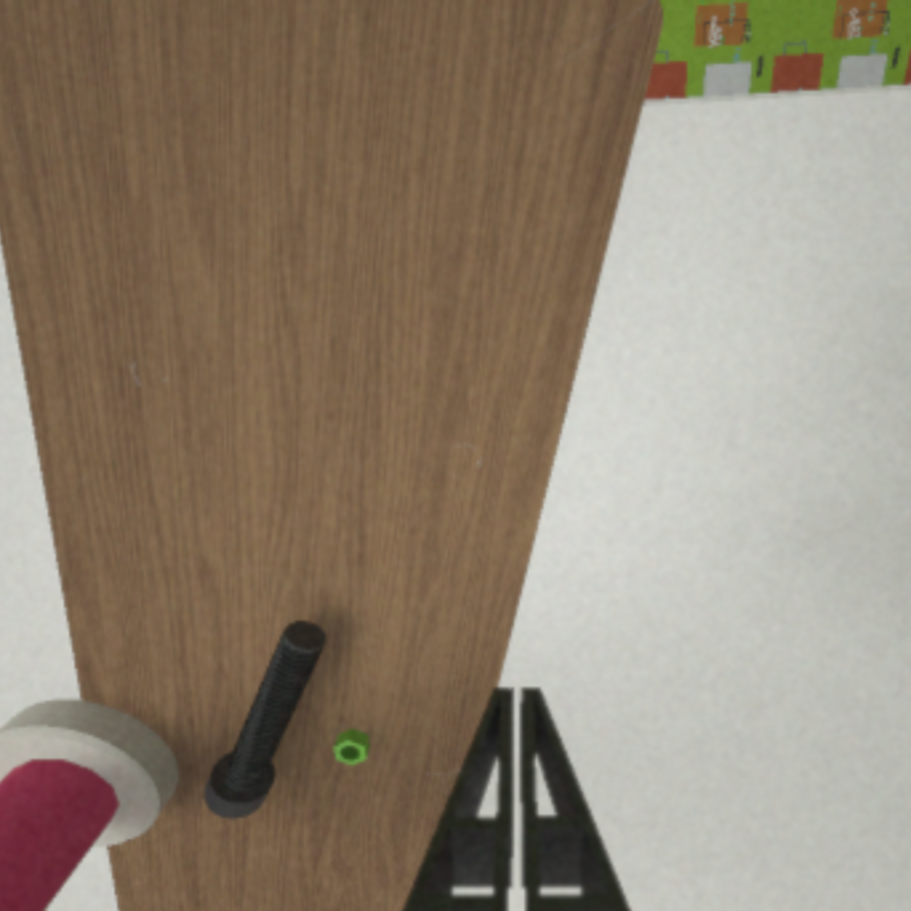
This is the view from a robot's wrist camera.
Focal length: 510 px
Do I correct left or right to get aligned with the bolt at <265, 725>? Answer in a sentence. To center on the bolt at <265, 725>, the arm must translate left.
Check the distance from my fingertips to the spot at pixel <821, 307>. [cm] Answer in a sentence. Right now, the spot at pixel <821, 307> is 19.2 cm from the gripper tips.
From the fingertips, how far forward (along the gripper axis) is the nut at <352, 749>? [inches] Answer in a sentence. The nut at <352, 749> lies ahead of the gripper tips, along the gripper axis, by 5.0 in.
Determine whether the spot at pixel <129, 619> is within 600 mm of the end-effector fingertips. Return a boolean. true
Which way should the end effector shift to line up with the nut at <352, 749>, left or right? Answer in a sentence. Relative to my fingers, the nut at <352, 749> is on my left.
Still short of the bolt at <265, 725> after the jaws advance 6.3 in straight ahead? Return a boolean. false
